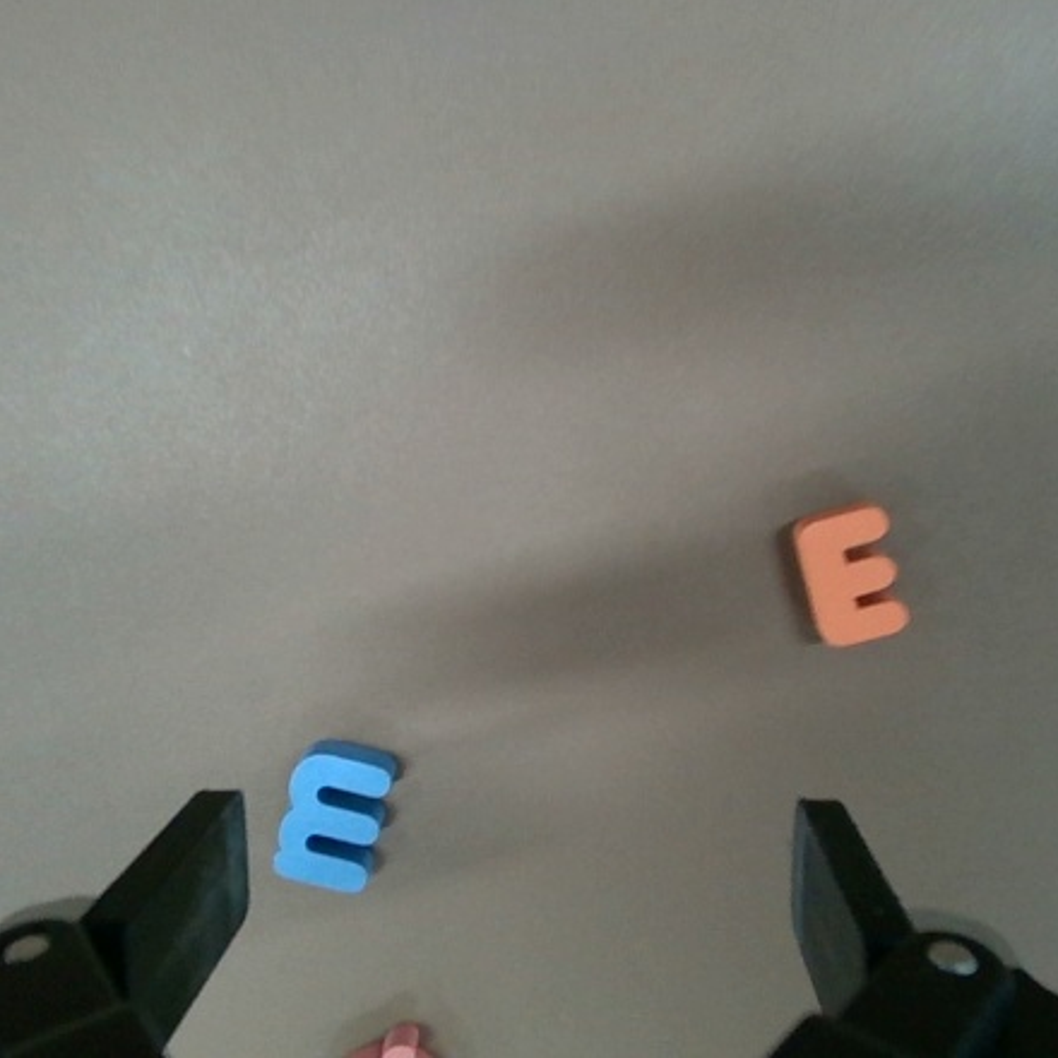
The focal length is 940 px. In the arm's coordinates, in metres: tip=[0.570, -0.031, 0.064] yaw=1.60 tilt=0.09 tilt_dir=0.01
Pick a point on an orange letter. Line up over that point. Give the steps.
Orange letter: at (847, 578)
Where the gripper would land: (538, 692)
Gap right in the picture: about 0.074 m
Gap up in the picture: about 0.031 m
Picture right, in the arm's axes = (cos(yaw), sin(yaw)) = (cos(1.60), sin(1.60)) = (-0.029, 1.000)
Picture up, in the arm's axes = (-sin(yaw), cos(yaw)) = (-1.000, -0.029)
Move = gap right * picture right + gap up * picture up = 0.074 * (-0.029, 1.000) + 0.031 * (-1.000, -0.029) = (-0.033, 0.073) m
Target = tip + move = (0.570, -0.031) + (-0.033, 0.073) = (0.537, 0.042) m
Length of the move = sqrt((-0.033)^2 + 0.073^2) = 0.080 m
Lined up to begin with (within 0.02 m)? 0.080 >= 0.02, so no
